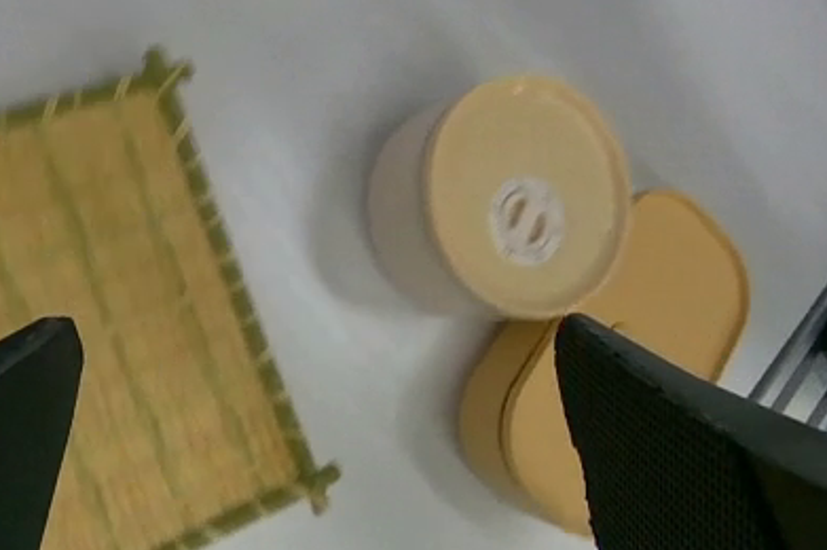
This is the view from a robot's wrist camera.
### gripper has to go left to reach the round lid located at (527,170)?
no

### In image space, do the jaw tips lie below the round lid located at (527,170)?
Yes.

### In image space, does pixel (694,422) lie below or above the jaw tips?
In the picture, pixel (694,422) is below the jaw tips.

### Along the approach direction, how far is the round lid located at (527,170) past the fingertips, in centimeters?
19.2 cm in the pointing direction.

